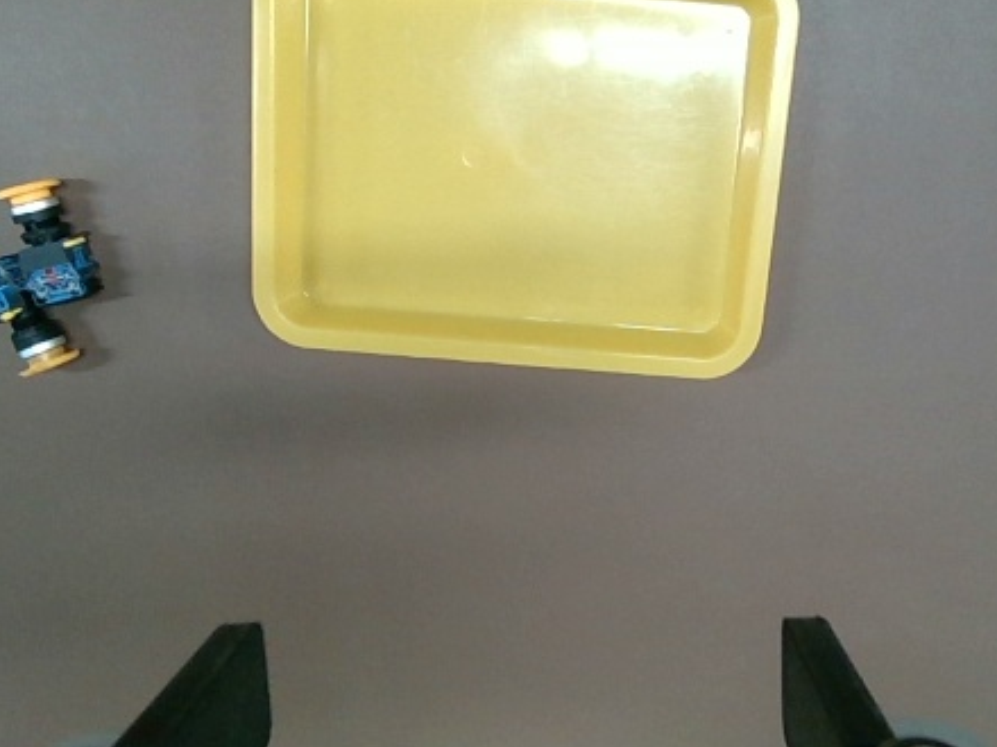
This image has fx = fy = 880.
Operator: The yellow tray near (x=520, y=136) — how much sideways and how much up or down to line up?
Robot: Left by 1.0 inches and up by 5.0 inches.
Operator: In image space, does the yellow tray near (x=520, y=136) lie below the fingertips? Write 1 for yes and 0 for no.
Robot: 0.
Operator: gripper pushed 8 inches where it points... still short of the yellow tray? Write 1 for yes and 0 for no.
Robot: 1
